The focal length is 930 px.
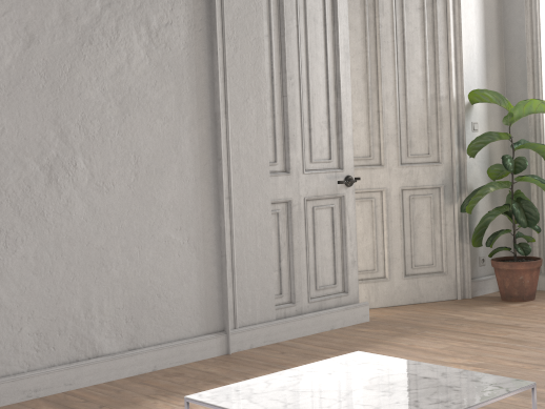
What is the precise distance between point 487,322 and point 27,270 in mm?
3042

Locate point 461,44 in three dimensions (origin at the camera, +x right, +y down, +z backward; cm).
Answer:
(147, -124, -712)

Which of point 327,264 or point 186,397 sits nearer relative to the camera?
point 186,397

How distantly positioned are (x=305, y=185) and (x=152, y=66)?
1378mm

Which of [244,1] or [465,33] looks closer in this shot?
[244,1]

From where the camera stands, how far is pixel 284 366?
5309 millimetres

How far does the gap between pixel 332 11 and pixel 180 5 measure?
4.23ft

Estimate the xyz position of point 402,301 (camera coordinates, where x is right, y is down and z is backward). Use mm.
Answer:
(989, 737, -7077)

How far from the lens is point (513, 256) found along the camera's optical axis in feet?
23.2

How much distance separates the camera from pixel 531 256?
750cm

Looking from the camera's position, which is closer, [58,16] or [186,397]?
[186,397]

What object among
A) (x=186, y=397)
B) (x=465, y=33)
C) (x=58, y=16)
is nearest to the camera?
(x=186, y=397)

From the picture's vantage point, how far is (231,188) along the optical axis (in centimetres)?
573

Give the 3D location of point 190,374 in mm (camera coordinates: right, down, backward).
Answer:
(-444, 937, -5242)

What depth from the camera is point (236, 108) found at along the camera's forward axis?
5763 millimetres

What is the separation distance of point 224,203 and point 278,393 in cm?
256

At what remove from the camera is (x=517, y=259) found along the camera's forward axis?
713cm

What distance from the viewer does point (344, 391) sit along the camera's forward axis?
10.4ft

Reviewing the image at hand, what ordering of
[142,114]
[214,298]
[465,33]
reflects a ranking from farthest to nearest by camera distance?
[465,33] → [214,298] → [142,114]

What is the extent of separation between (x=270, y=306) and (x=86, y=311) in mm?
1290

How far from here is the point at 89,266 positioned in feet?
16.9

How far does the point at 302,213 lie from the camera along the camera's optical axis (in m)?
6.16

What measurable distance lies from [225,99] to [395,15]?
1931mm
